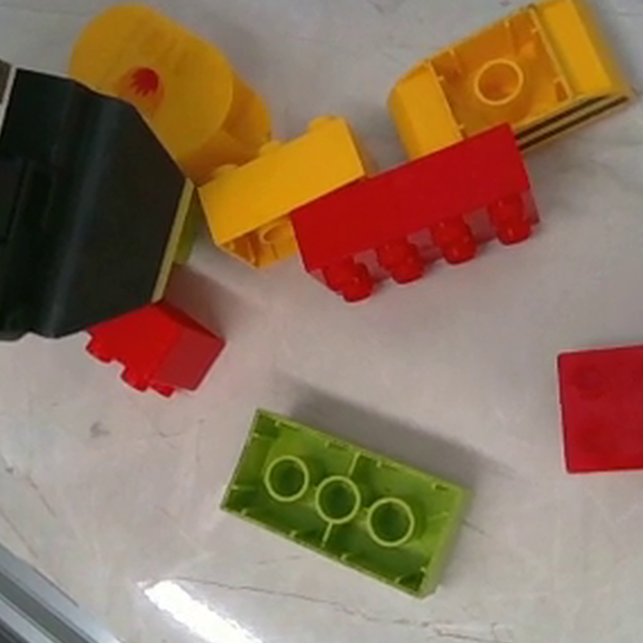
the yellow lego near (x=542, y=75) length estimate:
59 mm
